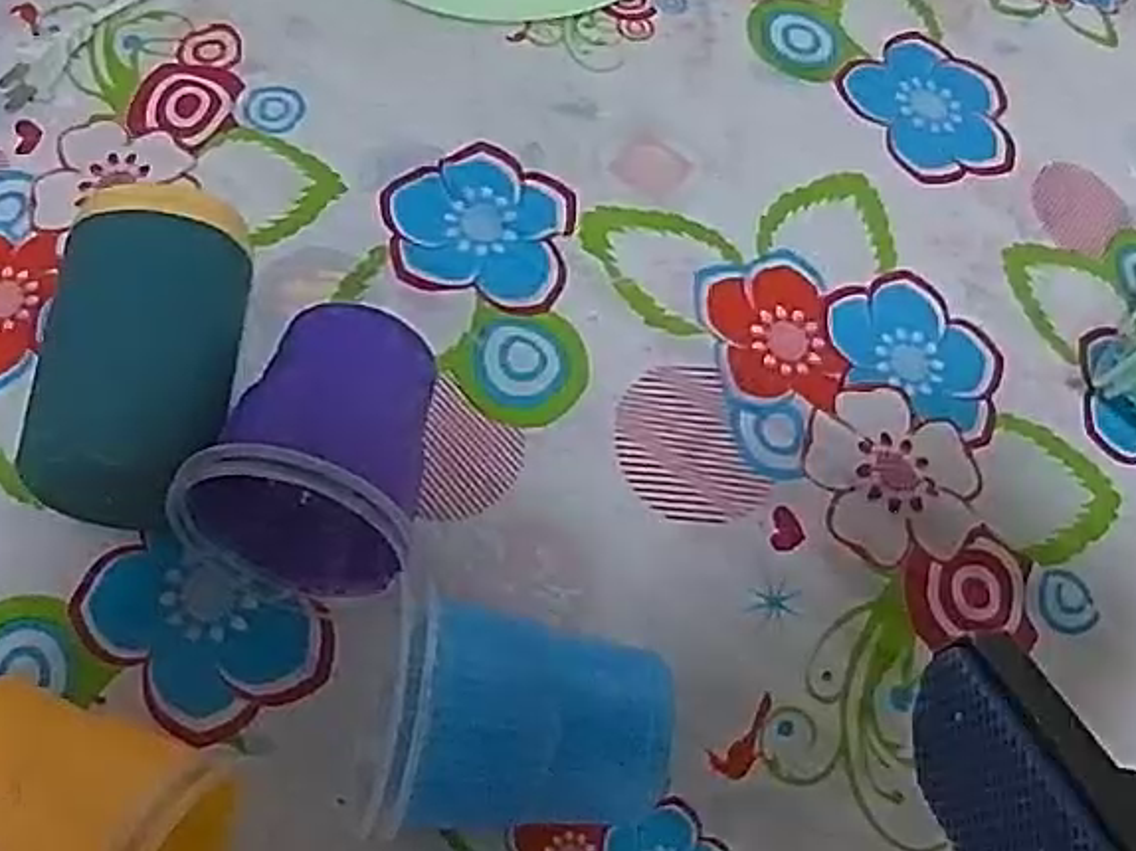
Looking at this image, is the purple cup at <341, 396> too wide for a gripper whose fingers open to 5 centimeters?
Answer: Yes.
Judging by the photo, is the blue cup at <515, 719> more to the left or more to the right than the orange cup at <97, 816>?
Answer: Right.
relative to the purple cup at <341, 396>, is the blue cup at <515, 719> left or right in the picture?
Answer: Right.
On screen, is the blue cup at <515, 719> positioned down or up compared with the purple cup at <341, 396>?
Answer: Down.
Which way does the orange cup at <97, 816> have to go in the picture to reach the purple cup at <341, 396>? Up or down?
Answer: Up.
